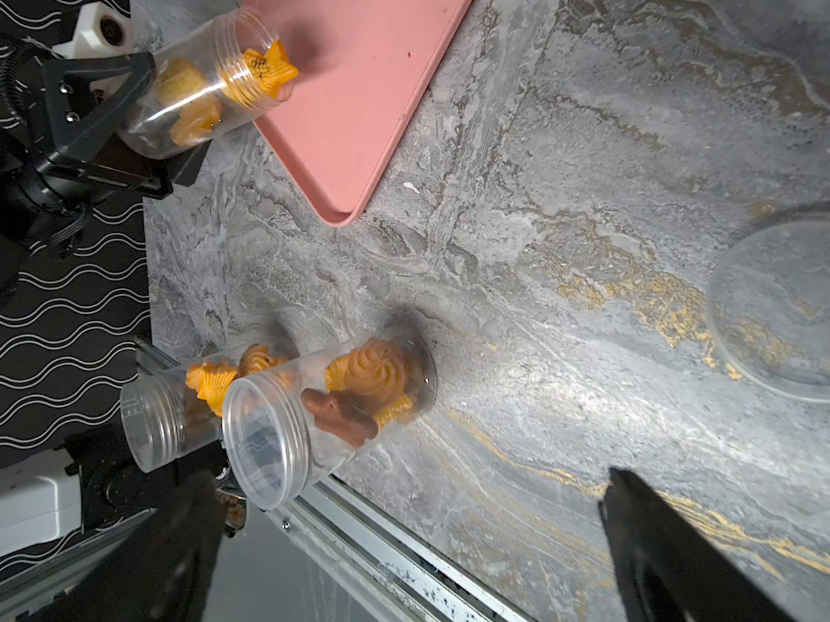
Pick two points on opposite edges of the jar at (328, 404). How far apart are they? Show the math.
Real size ≈ 13.4 cm
Endpoints: (228, 457), (428, 353)
Size in pixels = √((428 − 228)² + (457 − 353)²) = 225 px
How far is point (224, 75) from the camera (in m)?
0.301
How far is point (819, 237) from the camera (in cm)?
16.6
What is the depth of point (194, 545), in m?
0.080
